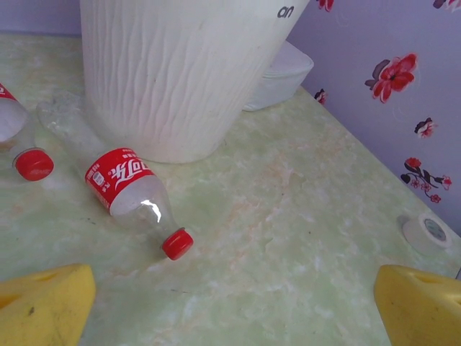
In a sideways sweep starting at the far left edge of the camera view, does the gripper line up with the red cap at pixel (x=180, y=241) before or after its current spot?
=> before
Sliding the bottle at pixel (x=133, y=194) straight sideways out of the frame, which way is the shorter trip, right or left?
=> left
